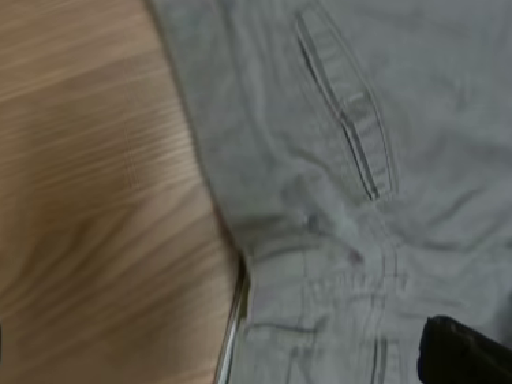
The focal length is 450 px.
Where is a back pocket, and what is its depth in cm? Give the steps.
Position in the image: (339, 77)
Edges: (307, 9), (392, 190)
Apparent size = sqrt((392 - 307)^2 + (190 - 9)^2) = 200 px
Actual size ≈ 13.6 cm
Depth = focal length * actual size / apparent size = 450 * 13.6 / 200 = 30.6 cm
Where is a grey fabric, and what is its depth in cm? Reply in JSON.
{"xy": [408, 59], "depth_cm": 30.0}
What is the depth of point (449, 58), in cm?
30.1
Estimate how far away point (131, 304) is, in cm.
29.6
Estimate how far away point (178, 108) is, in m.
0.29
